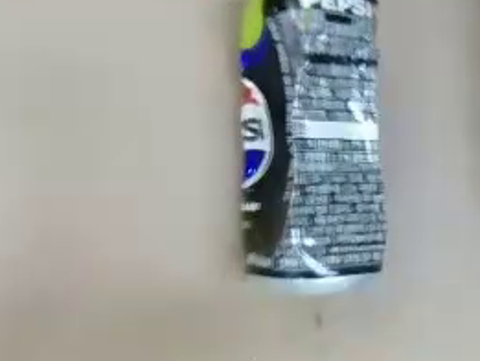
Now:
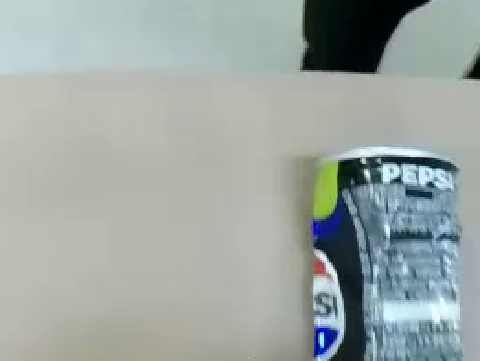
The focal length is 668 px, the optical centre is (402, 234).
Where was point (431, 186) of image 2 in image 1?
[349, 13]
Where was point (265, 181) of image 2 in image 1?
[198, 19]
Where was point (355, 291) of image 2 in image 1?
[280, 113]
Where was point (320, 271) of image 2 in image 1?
[248, 99]
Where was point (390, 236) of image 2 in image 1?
[311, 57]
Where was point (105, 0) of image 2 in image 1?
out of view
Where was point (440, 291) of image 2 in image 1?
[359, 111]
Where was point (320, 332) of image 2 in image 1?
[249, 155]
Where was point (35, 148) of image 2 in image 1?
out of view
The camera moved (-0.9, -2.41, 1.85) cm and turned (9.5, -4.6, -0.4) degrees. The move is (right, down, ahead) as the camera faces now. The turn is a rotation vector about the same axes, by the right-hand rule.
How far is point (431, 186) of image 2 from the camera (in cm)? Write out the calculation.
Same point in image 1: (349, 13)
Lens distortion: too large to triangulate
Depth ≈ 22.2 cm
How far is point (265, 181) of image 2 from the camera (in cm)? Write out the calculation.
Same point in image 1: (198, 19)
Lens distortion: too large to triangulate
Depth ≈ 25.5 cm
